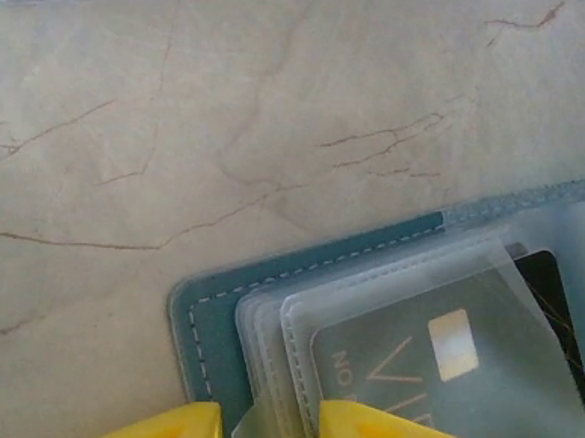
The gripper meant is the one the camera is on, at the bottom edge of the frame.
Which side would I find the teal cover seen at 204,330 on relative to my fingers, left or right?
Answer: left
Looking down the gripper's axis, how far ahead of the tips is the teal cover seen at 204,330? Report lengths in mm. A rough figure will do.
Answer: 10
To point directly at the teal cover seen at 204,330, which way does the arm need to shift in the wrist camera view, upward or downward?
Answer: up
